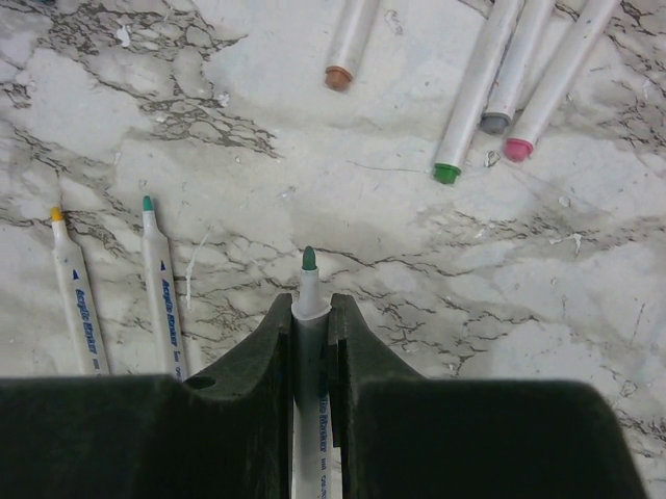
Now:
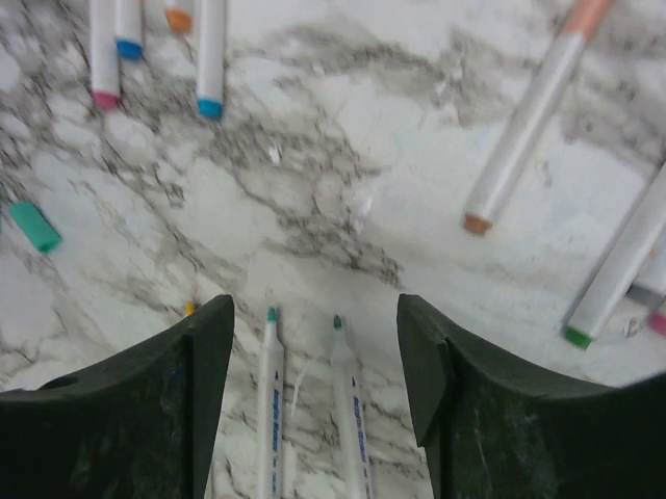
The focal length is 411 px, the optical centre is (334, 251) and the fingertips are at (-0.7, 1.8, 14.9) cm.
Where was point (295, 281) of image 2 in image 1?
[167, 167]
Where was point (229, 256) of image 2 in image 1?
[92, 152]
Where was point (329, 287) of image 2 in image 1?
[204, 167]
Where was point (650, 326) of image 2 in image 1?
[507, 155]
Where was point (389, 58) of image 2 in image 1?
out of view
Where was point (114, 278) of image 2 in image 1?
out of view
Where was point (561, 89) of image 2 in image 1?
out of view
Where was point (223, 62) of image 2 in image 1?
out of view
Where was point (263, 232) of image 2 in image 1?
[126, 121]
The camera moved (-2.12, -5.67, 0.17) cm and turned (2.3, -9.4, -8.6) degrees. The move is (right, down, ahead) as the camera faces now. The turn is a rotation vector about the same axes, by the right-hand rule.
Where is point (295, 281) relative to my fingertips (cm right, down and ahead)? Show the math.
In image 1: (167, 167)
Lens distortion: small
Without the rotation = (167, 167) rotated by (-2.3, 9.4, 8.6) degrees = (254, 170)
Disparity in y = 170 - 281 = -111 px
Pixels from centre = 170 - 251 = -81 px
Depth = (focal length × move down - pixels from centre × move ahead) / disparity = (411 × (-5.67) - (-81) × 0.17) / (-111) = (-2330.37 - (-13.77)) / (-111) = -2316.6 / (-111) = 20.9 cm
Right of the camera = (x - centre x) × depth / focal length = (295 - 334) × 20.9 / 411 = -2.0 cm
Down from the camera = (y - centre y) × depth / focal length = (281 - 251) × 20.9 / 411 = 1.5 cm
From the fingertips = (right, down, depth) - fingertips = (-2.0, 1.5, 20.9) - (-0.7, 1.8, 14.9) = (-1.3, -0.3, 6.0) cm
Between the fingers? no
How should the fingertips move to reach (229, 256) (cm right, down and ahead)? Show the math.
In image 1: (92, 152)
Lens distortion: small
Without the rotation = (92, 152) rotated by (-2.3, 9.4, 8.6) degrees = (191, 149)
Disparity in y = 149 - 256 = -107 px
Pixels from centre = 149 - 251 = -102 px
Depth = (focal length × move down - pixels from centre × move ahead) / disparity = (411 × (-5.67) - (-102) × 0.17) / (-107) = (-2330.37 - (-17.34)) / (-107) = -2313.03 / (-107) = 21.6 cm
Right of the camera = (x - centre x) × depth / focal length = (229 - 334) × 21.6 / 411 = -5.5 cm
Down from the camera = (y - centre y) × depth / focal length = (256 - 251) × 21.6 / 411 = 0.3 cm
From the fingertips = (right, down, depth) - fingertips = (-5.5, 0.3, 21.6) - (-0.7, 1.8, 14.9) = (-4.8, -1.5, 6.7) cm
Between the fingers? no
